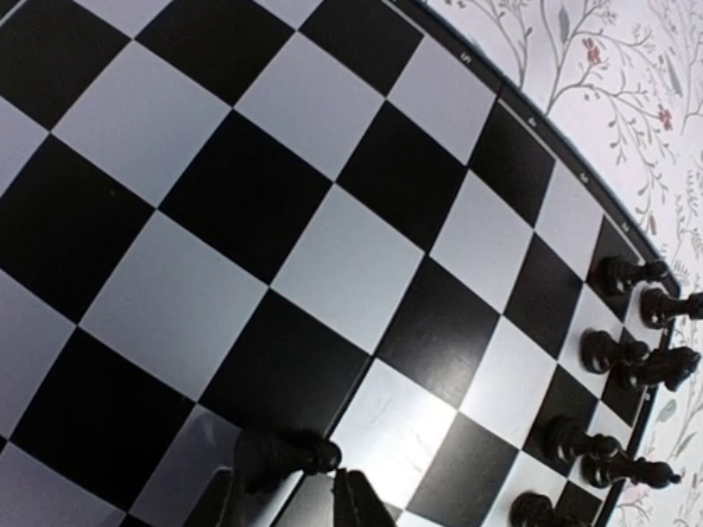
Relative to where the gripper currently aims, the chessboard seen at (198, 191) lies 1 in to the left and 2 in up.
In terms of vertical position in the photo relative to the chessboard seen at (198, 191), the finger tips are further down.
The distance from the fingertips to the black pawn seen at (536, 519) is 3 in.
